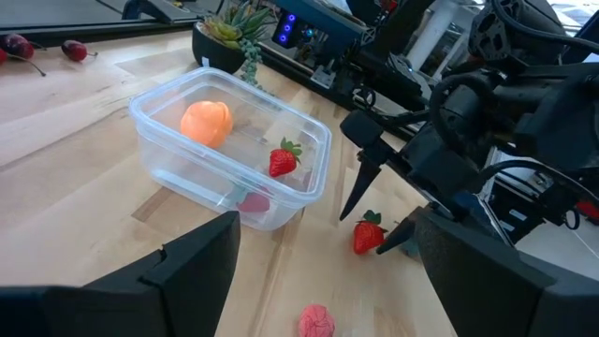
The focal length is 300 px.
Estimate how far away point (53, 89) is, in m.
0.307
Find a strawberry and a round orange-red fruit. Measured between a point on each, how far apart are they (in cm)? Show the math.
Strawberry: pixel (283, 159), depth: about 33.2 cm
Round orange-red fruit: pixel (207, 123), depth: about 31.4 cm
Difference in the image plane: about 8.6 cm
Depth difference = 33.2 - 31.4 = 1.8 cm
Distance = sqrt(difference in the image plane^2 + depth difference^2) = sqrt(8.6^2 + 1.8^2) = 8.8 cm
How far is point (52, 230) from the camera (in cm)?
19.7
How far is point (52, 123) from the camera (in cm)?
27.0
